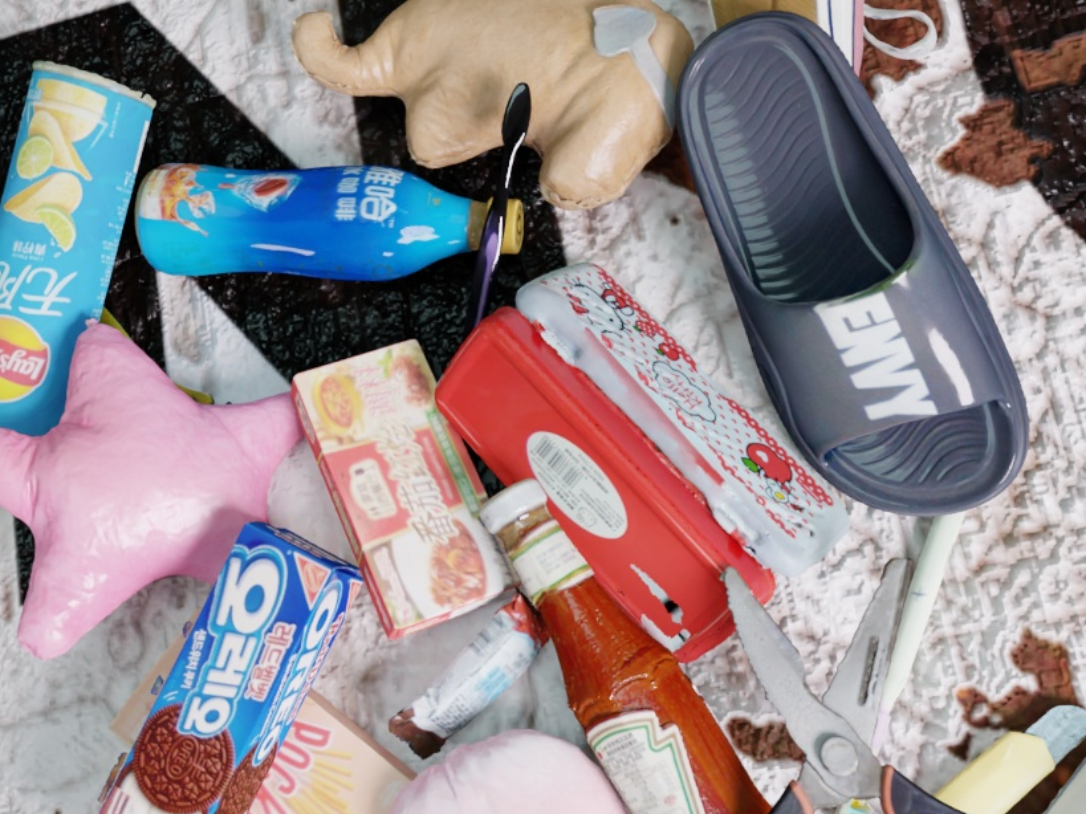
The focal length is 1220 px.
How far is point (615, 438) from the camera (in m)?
0.587
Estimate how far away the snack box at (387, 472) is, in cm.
65.6
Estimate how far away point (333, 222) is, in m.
0.660
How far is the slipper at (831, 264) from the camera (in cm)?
58.4
